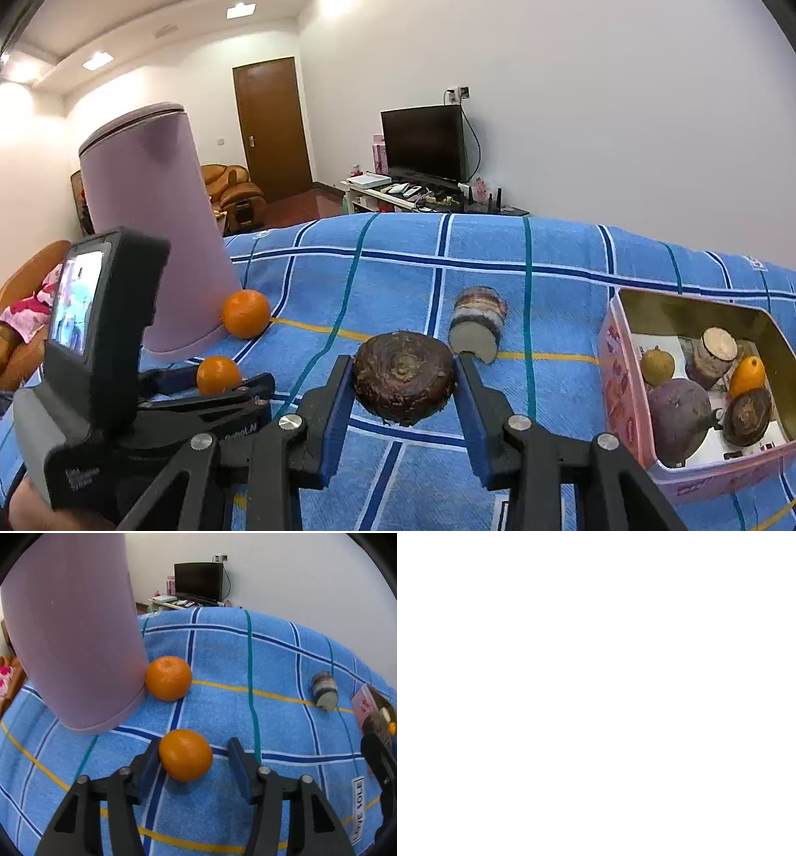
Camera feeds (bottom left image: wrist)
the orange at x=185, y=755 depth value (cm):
9.2
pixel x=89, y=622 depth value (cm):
7.1
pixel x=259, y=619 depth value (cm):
18.1
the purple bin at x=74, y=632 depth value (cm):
6.7
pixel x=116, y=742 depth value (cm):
12.5
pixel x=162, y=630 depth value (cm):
19.6
